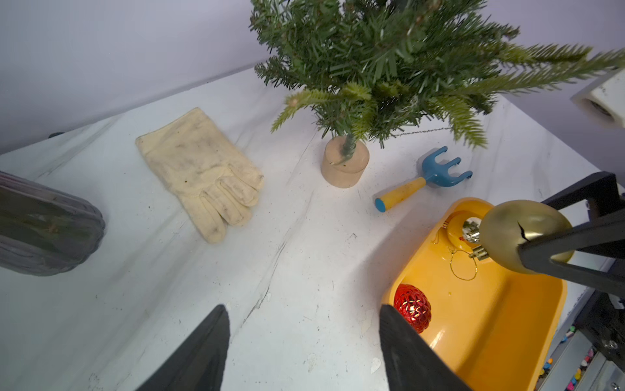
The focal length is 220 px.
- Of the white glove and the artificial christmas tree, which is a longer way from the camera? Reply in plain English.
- As for the white glove and the artificial christmas tree, the farther away is the white glove.
